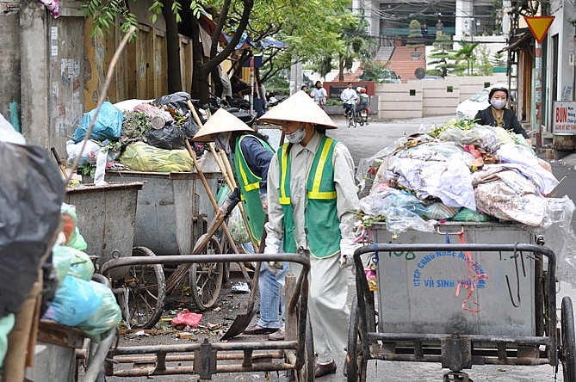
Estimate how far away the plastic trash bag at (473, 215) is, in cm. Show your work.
Edges: (451, 218), (495, 220)
Real span ≈ 22.8 cm
Span in pixels = √((495 - 451)² + (220 - 218)²) = 44 px
Focal length ≈ 1590 px
Distance = focal length × real span / span in pixels = 1590 × 22.8 / 44 = 823.9 cm
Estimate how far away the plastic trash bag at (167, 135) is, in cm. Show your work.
Edges: (146, 139), (184, 136)
Real span ≈ 36.3 cm
Span in pixels = √((184 - 146)² + (139 - 136)²) = 38 px
Distance = focal length × real span / span in pixels = 1590 × 36.3 / 38 = 1518.9 cm
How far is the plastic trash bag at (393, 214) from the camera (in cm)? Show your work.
Edges: (375, 191), (432, 232)
Real span ≈ 37.2 cm
Span in pixels = √((432 - 375)² + (232 - 191)²) = 70 px
Distance = focal length × real span / span in pixels = 1590 × 37.2 / 70 = 845.0 cm
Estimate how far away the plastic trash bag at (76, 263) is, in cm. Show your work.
Edges: (53, 263), (93, 263)
Real span ≈ 13.1 cm
Span in pixels = 93 - 53 = 40 px
Distance = focal length × real span / span in pixels = 1590 × 13.1 / 40 = 520.7 cm
